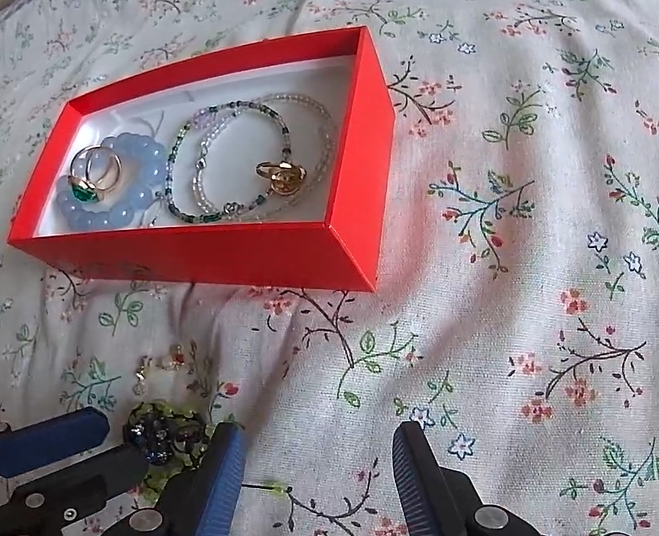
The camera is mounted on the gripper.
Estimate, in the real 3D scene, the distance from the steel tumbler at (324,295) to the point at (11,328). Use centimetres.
no steel tumbler visible
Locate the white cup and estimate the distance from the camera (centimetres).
not in frame
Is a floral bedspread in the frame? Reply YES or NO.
YES
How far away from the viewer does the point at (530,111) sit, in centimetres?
around 18.9 centimetres
